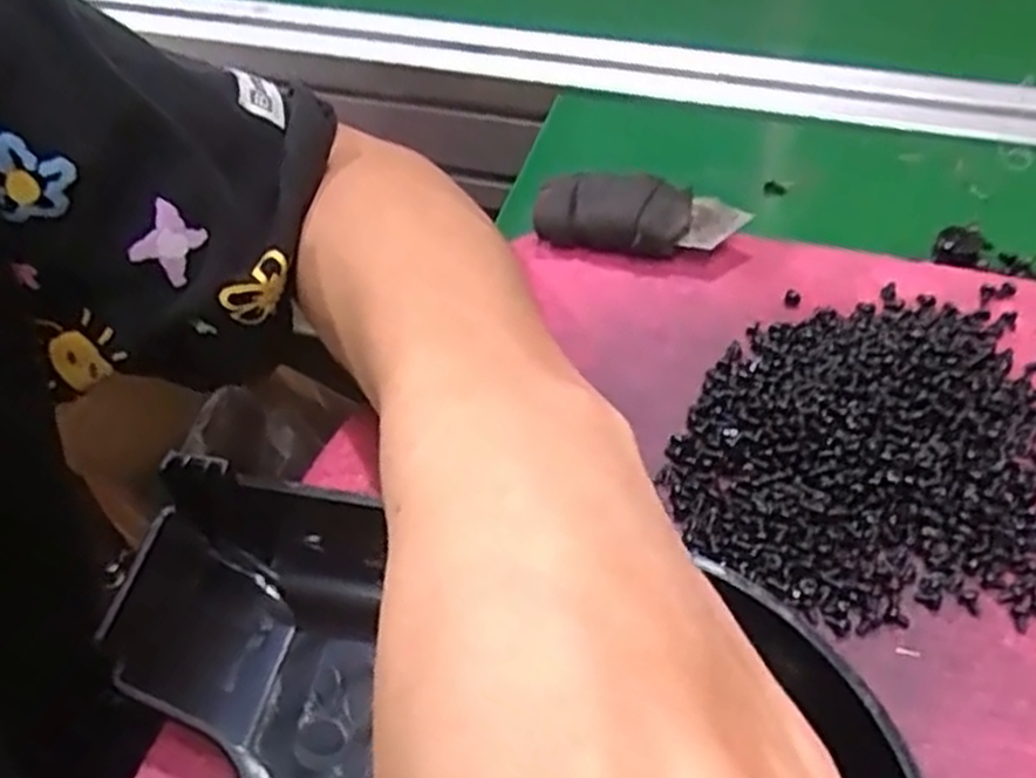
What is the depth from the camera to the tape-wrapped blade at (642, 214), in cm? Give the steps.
Edge pixels: (536, 196), (747, 223)
Real size across the line of sight ~ 7.6 cm
Size in the image = sqrt((747 - 536)**2 + (223 - 196)**2) = 213 px
Focal length ~ 930 px
Depth = focal length * real size / size in the image = 930 * 7.6 / 213 = 33.2 cm
